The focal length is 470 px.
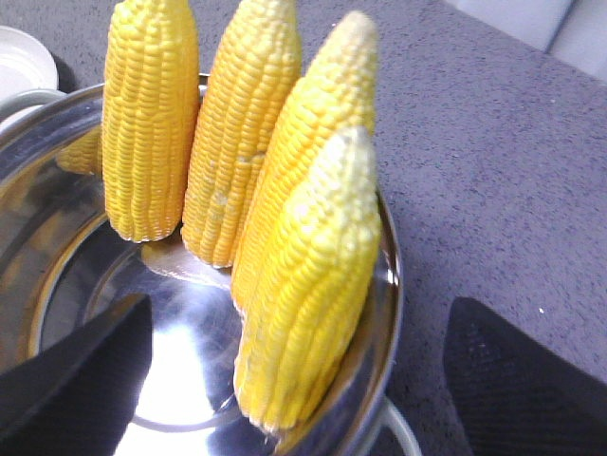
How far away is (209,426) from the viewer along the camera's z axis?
0.856 ft

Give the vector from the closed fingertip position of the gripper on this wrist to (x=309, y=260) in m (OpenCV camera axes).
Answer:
(0.002, -0.014, 0.043)

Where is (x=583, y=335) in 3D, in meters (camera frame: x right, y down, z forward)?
(0.195, 0.085, 0.334)

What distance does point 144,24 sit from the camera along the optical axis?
0.194 metres

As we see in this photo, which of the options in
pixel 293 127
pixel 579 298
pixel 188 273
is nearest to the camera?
pixel 293 127

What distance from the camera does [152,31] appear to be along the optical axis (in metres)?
0.195

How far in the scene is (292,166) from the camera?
7.81 inches

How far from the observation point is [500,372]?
0.312 feet

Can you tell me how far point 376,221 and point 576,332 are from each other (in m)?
0.250

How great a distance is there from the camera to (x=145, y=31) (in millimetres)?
195

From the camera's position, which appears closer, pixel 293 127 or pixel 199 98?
pixel 293 127

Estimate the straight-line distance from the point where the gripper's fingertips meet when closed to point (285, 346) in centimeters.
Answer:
7.7

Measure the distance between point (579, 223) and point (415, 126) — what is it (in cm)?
15.2

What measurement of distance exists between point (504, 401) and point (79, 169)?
264 millimetres

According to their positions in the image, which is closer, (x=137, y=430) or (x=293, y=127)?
(x=293, y=127)

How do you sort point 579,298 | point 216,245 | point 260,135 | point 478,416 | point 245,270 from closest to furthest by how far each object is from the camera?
point 478,416 < point 260,135 < point 245,270 < point 216,245 < point 579,298

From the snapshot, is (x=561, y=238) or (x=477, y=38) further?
(x=477, y=38)

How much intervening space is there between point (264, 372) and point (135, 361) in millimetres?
96

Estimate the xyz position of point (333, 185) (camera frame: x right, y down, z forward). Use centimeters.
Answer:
(0.9, -0.9, 15.3)

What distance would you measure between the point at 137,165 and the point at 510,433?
0.682 feet

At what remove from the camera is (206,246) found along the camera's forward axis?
27.7cm

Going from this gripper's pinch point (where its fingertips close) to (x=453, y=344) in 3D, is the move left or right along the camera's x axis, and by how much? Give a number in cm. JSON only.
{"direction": "right", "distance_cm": 3.7}

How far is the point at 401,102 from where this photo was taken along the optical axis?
439 mm

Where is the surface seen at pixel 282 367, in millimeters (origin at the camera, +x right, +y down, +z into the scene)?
(-9, 63, 195)

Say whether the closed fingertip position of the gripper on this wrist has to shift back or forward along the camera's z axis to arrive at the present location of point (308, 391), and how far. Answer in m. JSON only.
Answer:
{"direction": "forward", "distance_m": 0.075}

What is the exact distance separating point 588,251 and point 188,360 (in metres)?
0.304

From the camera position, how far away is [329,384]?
20.3 centimetres
